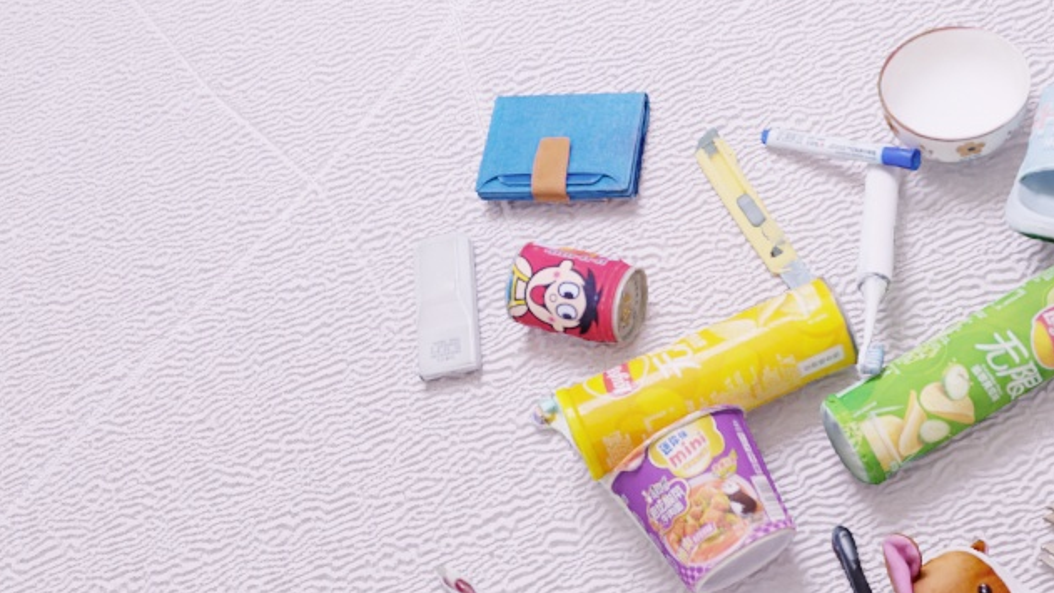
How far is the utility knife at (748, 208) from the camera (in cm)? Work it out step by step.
Edge pixels: (701, 135), (799, 286)
Physical size across the view: about 14.0 cm
Apparent size = sqrt((799 - 701)^2 + (286 - 135)^2) = 180 px
Focal length: about 1530 px
Distance = focal length * physical size / apparent size = 1530 * 14.0 / 180 = 119.0 cm
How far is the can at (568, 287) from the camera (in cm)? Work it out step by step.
Edge pixels: (509, 278), (646, 310)
Physical size across the view: about 10.6 cm
Apparent size = sqrt((646 - 509)^2 + (310 - 278)^2) = 141 px
Distance = focal length * physical size / apparent size = 1530 * 10.6 / 141 = 115.0 cm
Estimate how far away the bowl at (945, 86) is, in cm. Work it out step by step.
Edge pixels: (877, 86), (1031, 86)
Physical size across the view: about 11.7 cm
Apparent size = 1031 - 877 = 154 px
Distance = focal length * physical size / apparent size = 1530 * 11.7 / 154 = 116.2 cm
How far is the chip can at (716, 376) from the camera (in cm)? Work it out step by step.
Edge pixels: (569, 439), (844, 315)
Physical size across the view: about 21.7 cm
Apparent size = sqrt((844 - 569)^2 + (439 - 315)^2) = 302 px
Distance = focal length * physical size / apparent size = 1530 * 21.7 / 302 = 109.9 cm
